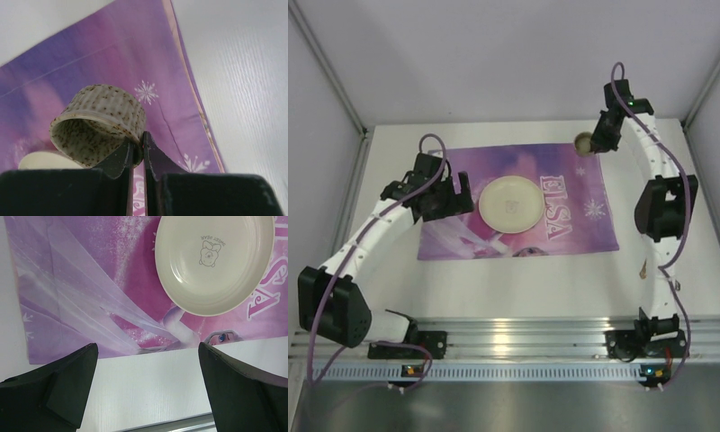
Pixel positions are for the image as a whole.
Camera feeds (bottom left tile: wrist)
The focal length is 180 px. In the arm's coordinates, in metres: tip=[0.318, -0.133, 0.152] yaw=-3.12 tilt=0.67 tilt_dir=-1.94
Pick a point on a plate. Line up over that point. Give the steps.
Plate: at (214, 261)
Spot straight below the gripper: (123, 315)
Error right in the image ≈ 0.148 m
Error up in the image ≈ 0.082 m
Image right, in the arm's axes = (cos(yaw), sin(yaw)) = (cos(-3.12), sin(-3.12)) = (-1.000, -0.022)
Image up, in the arm's axes = (-sin(yaw), cos(yaw)) = (0.022, -1.000)
Move = error right * image right + error up * image up = 0.148 * (-1.000, -0.022) + 0.082 * (0.022, -1.000) = (-0.146, -0.085) m
New position = tip + move = (0.318, -0.133) + (-0.146, -0.085) = (0.172, -0.218) m
Length of the move = sqrt((-0.146)^2 + (-0.085)^2) = 0.169 m
Lined up already (within 0.02 m)? 0.169 >= 0.02, so no
